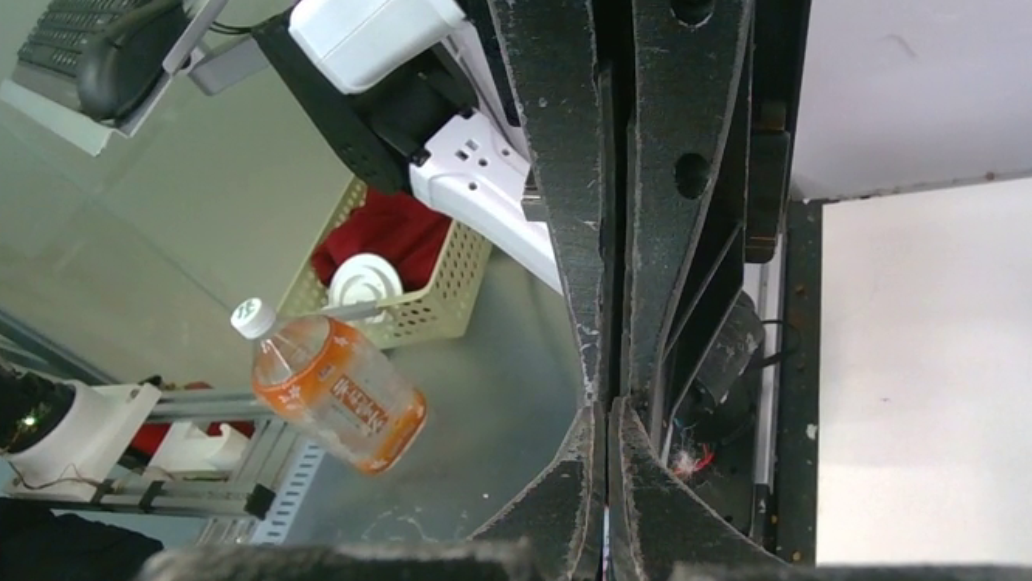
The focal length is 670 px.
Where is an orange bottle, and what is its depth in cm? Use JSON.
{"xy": [327, 381], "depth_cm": 56.3}
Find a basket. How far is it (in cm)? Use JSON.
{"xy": [428, 313], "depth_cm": 70.4}
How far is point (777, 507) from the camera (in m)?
0.50
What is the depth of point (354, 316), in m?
0.69
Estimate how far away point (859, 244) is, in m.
0.62
